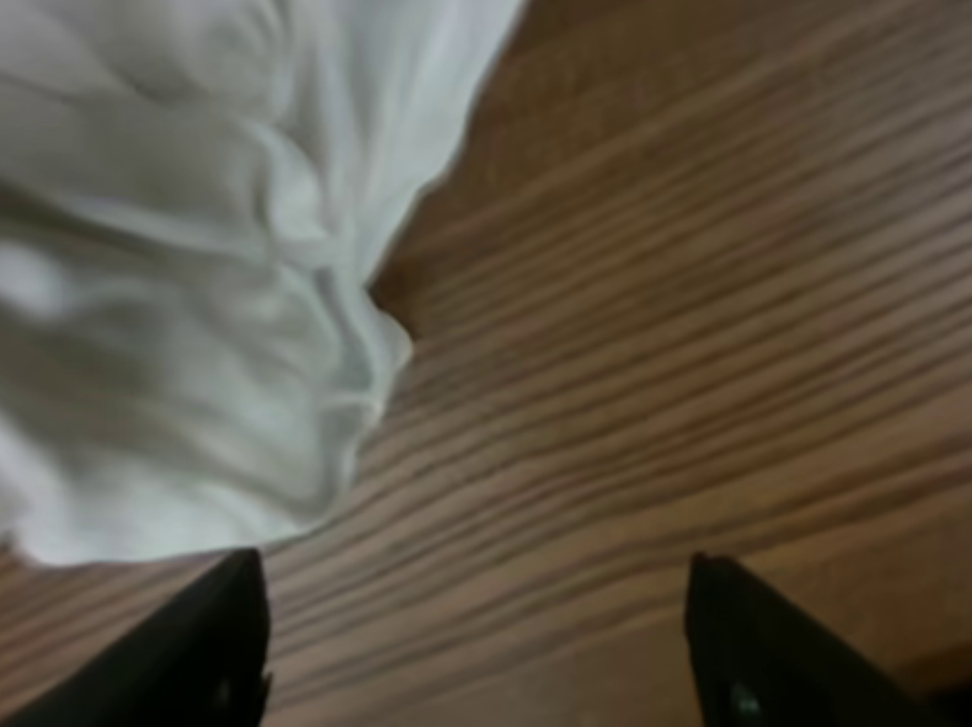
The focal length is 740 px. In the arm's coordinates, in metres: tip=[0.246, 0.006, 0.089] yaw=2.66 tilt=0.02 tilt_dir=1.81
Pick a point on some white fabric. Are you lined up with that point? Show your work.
White fabric: at (122, 99)
Going straight down, the gripper lands at: (492, 279)
Error right in the picture ≈ -0.084 m
Error up in the picture ≈ 0.044 m
Picture right, in the arm's axes = (cos(yaw), sin(yaw)) = (cos(2.66), sin(2.66)) = (-0.886, 0.463)
Picture up, in the arm's axes = (-sin(yaw), cos(yaw)) = (-0.463, -0.886)
Move = error right × picture right + error up × picture up = -0.084 × (-0.886, 0.463) + 0.044 × (-0.463, -0.886) = (0.054, -0.078) m
New position = tip + move = (0.246, 0.006) + (0.054, -0.078) = (0.300, -0.072) m
Distance to move = √(0.054² + (-0.078)²) = 0.095 m
Lined up (within 0.02 m)? 0.095 ≥ 0.02, so no
